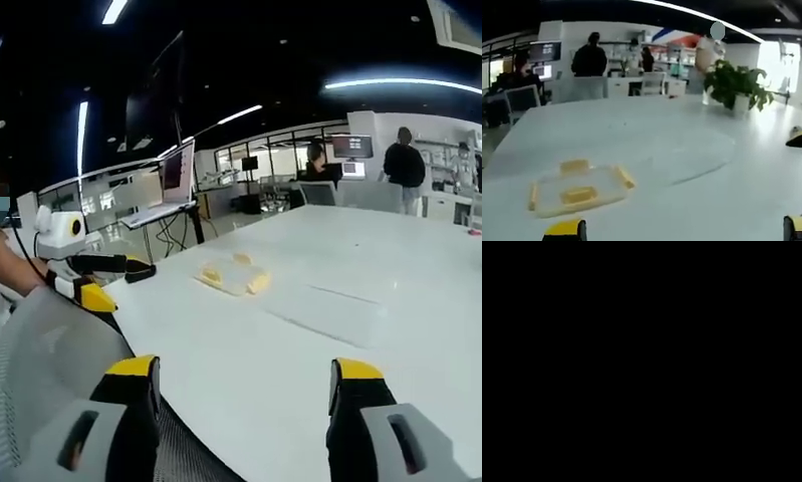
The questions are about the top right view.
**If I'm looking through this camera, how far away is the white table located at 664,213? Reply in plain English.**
It's roughly 0.24m from the lens.

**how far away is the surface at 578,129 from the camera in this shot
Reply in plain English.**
The depth is 0.60m.

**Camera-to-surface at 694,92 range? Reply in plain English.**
That's 2.09m.

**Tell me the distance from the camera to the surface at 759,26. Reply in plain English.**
Roughly 3.88m from the viewpoint.

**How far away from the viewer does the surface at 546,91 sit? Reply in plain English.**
It's 2.87m away.

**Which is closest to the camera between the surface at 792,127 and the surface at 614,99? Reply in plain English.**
Should be the surface at 792,127.

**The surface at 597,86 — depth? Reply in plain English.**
The camera is 1.32m from the surface at 597,86.

